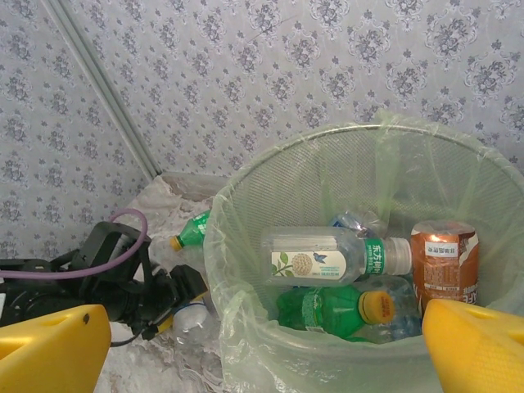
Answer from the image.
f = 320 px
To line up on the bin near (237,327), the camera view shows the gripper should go down.
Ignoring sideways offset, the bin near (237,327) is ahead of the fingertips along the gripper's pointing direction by 8 centimeters.
